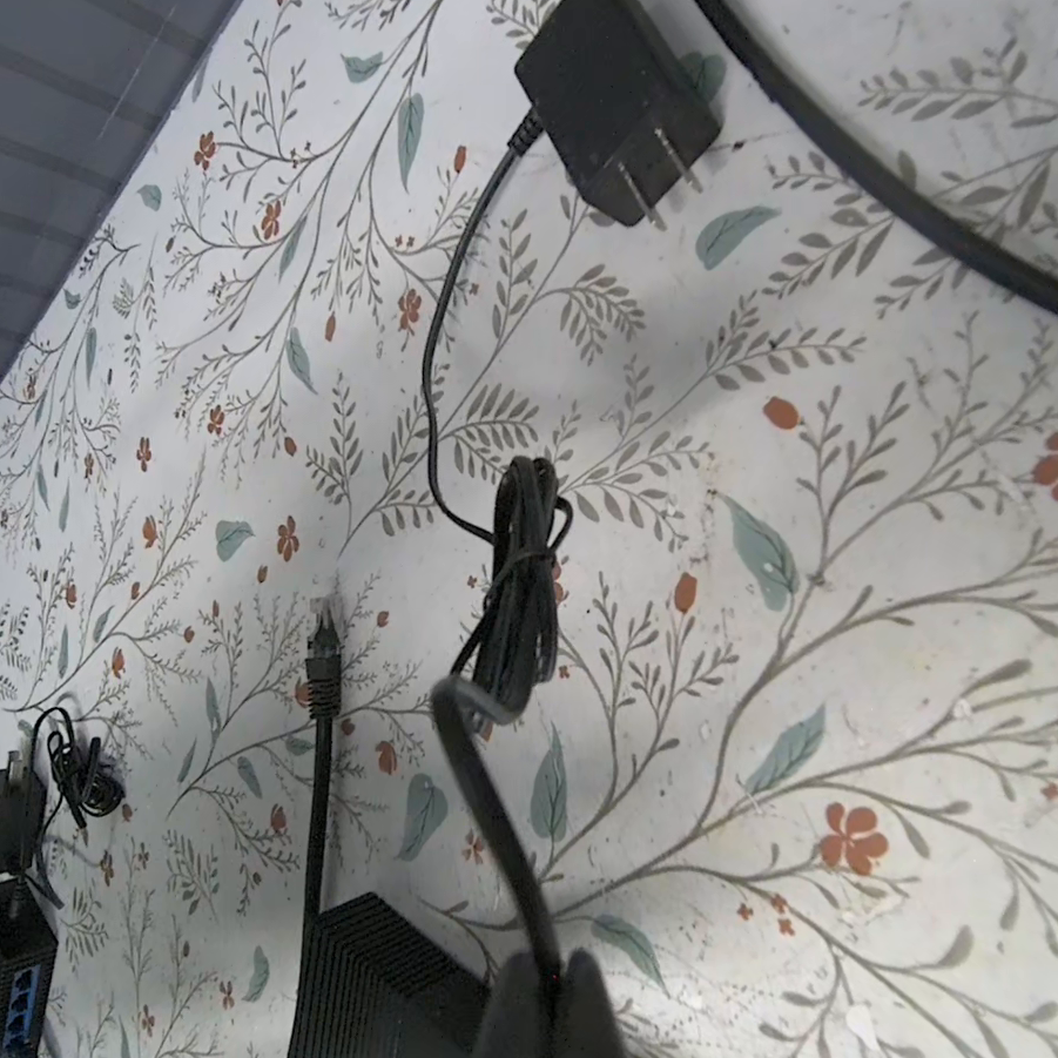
<question>For a 3 inches opening, is the small black plug located at <629, 125> narrow enough?</question>
<answer>Yes</answer>
<question>Q: distance between the black box located at <11, 936> and the small black plug located at <629, 125>? (in inches)</question>
<answer>19.7 inches or so.</answer>
<question>Let me know the length of the small black plug located at <629, 125>. (in inches)</question>
<answer>I'd say 2.2 inches.</answer>
<question>Tell me the distance from the viewpoint to the small black plug located at <629, 125>. (in inches)</question>
<answer>It's about 7.8 inches away.</answer>
<question>From the camera, how far is the black box located at <11, 936>? (in inches)</question>
<answer>Estimated at 17.3 inches.</answer>
